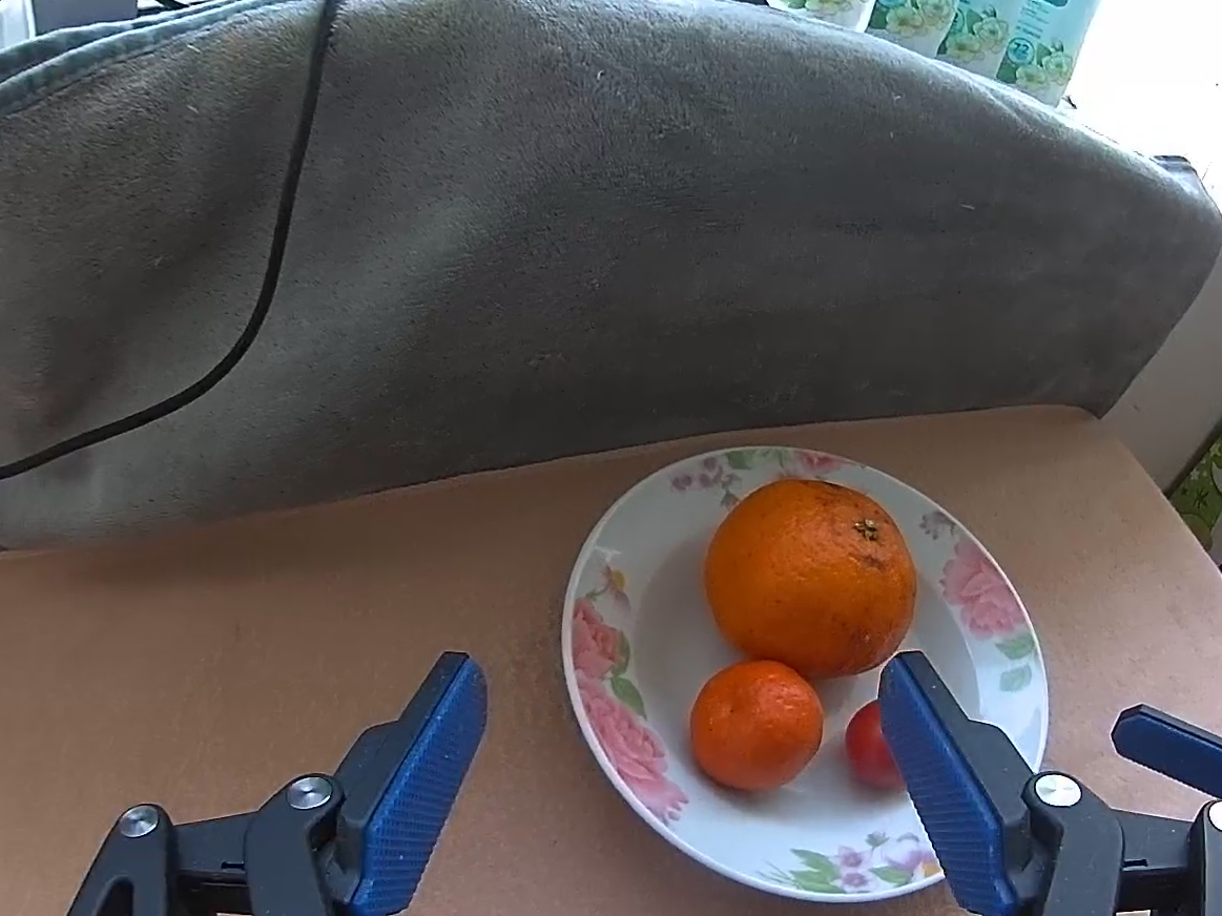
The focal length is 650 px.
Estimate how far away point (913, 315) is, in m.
0.269
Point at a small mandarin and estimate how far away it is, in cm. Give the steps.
Position in the image: (756, 723)
Opposite edges: (688, 726), (823, 726)
Span in pixels = 823 - 688 = 135 px
True span: about 4.1 cm
Depth = focal length * true span / span in pixels = 650 * 4.1 / 135 = 19.7 cm
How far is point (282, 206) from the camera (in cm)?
13.2
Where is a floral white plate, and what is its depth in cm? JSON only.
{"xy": [1009, 694], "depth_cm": 21.4}
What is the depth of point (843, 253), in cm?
22.5
